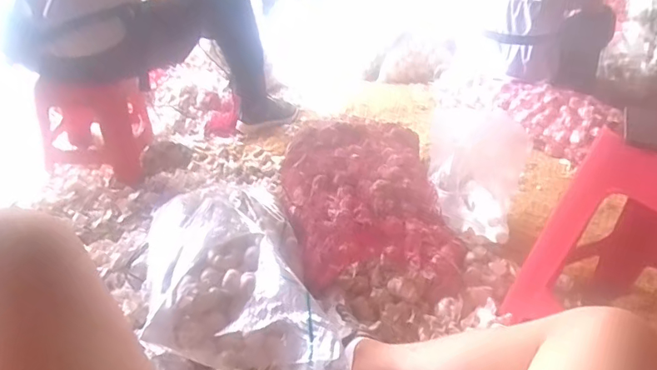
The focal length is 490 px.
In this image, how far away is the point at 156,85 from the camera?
182.2 cm

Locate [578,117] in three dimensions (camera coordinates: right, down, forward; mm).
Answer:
(878, -236, 1718)

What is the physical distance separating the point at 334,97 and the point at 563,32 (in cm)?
94.7

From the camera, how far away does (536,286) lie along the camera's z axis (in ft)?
2.910

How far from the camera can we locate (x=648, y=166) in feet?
2.371

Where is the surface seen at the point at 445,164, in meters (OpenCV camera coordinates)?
(0.308, -0.054, 1.291)

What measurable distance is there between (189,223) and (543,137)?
133.5cm

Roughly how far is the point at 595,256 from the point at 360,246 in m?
0.546

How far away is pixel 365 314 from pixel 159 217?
20.91 inches

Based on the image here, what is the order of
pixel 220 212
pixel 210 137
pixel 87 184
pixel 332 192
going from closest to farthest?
pixel 220 212 → pixel 332 192 → pixel 87 184 → pixel 210 137

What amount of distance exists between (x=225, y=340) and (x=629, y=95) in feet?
6.704

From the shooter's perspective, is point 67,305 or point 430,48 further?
point 430,48

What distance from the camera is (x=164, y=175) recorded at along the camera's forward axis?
1.494 m

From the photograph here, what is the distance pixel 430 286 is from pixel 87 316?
0.750 m

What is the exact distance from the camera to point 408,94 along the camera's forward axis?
7.186ft

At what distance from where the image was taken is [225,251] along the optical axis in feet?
3.154

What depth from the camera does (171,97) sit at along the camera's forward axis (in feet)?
6.046

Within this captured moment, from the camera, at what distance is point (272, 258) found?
86.4 centimetres

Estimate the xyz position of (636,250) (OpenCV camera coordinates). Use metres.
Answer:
(0.679, 0.144, 1.076)

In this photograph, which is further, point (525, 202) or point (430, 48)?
point (430, 48)

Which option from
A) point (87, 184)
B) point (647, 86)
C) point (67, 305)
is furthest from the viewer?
point (647, 86)

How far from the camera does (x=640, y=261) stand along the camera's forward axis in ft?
3.531

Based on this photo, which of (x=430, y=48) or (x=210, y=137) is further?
(x=430, y=48)
